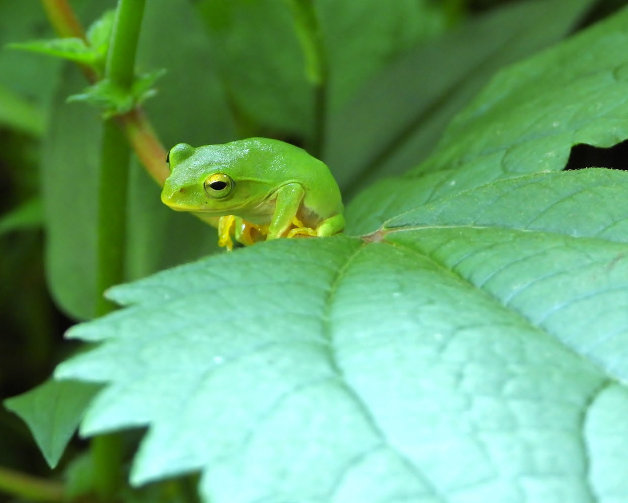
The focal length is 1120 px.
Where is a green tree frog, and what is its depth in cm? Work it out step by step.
Position in the image: (254, 190)
Edge pixels: (169, 175), (342, 206)
Apparent size = √((342 - 169)² + (206 - 175)²) = 176 px
True size ≈ 3.6 cm
Depth = focal length × true size / apparent size = 1120 × 3.6 / 176 = 22.9 cm
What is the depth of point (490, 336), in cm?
16.6
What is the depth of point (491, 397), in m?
0.155
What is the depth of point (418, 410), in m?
0.153
